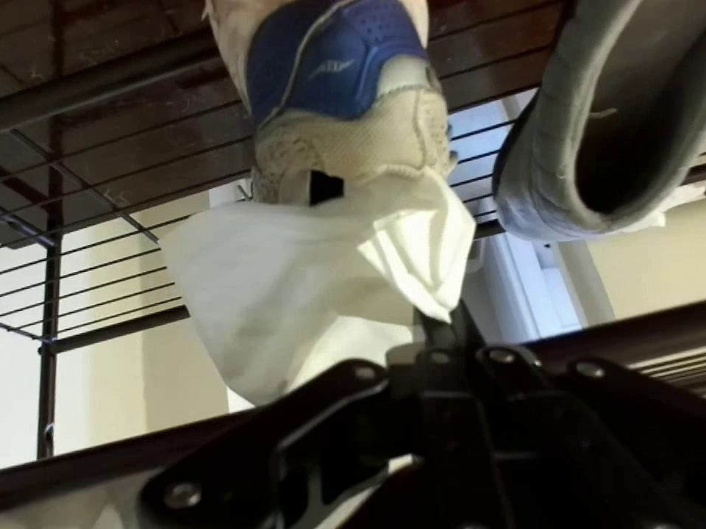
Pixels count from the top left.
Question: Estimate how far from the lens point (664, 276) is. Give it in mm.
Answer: About 1130mm.

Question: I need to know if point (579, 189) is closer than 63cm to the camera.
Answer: Yep.

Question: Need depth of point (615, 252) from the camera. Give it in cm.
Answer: I'd estimate 117cm.

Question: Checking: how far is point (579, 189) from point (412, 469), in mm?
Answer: roughly 269mm

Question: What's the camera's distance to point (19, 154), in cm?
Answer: Its depth is about 51cm.

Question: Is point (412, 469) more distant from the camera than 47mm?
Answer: Yep.

